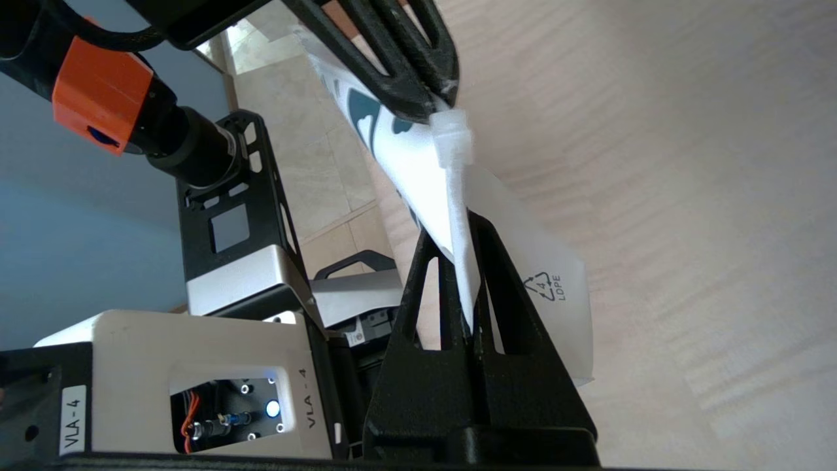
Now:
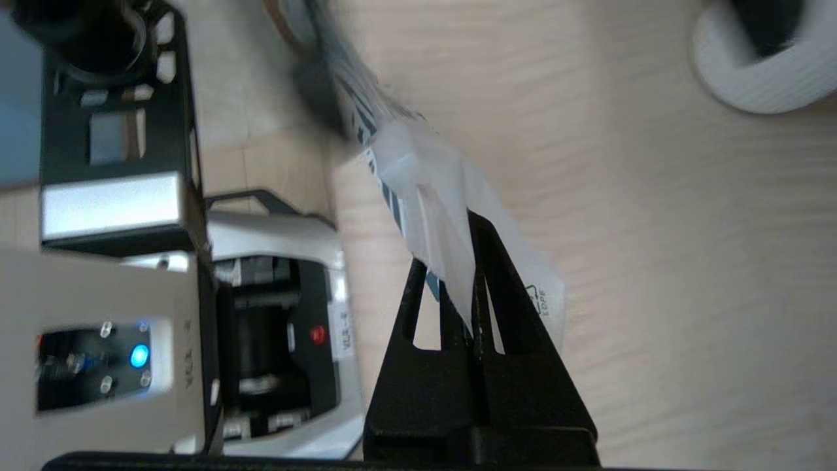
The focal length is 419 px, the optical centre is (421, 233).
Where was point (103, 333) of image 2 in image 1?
[243, 391]
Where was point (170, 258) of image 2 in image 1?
[281, 314]
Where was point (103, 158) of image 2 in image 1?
[224, 249]
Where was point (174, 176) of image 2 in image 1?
[273, 248]
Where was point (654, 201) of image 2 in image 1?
[692, 113]
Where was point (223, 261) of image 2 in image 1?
[346, 322]
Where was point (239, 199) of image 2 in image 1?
[350, 265]
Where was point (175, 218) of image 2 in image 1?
[280, 281]
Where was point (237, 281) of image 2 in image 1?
[361, 339]
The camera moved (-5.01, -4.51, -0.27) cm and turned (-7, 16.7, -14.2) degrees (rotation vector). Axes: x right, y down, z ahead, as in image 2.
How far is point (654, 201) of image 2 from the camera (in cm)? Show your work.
In image 1: (692, 113)
Lens distortion: small
With the camera's turn undone = (692, 113) rotated by (7, -16.7, 14.2) degrees = (573, 126)
Parallax in x = 573 - 654 = -81 px
Pixels from centre = 573 - 421 = 152 px
Depth = (focal length * move right - pixels from centre * move ahead) / parallax = (419 * (-5.01) - 152 * (-0.27)) / (-81) = (-2099.19 - (-41.04)) / (-81) = -2058.15 / (-81) = 25.4 cm
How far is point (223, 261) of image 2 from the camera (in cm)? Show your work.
In image 1: (346, 322)
Lens distortion: small
With the camera's turn undone = (346, 322) rotated by (7, -16.7, 14.2) degrees = (197, 237)
Parallax in x = 197 - 223 = -26 px
Pixels from centre = 197 - 421 = -224 px
Depth = (focal length * move right - pixels from centre * move ahead) / parallax = (419 * (-5.01) - (-224) * (-0.27)) / (-26) = (-2099.19 - 60.48) / (-26) = -2159.67 / (-26) = 83.1 cm
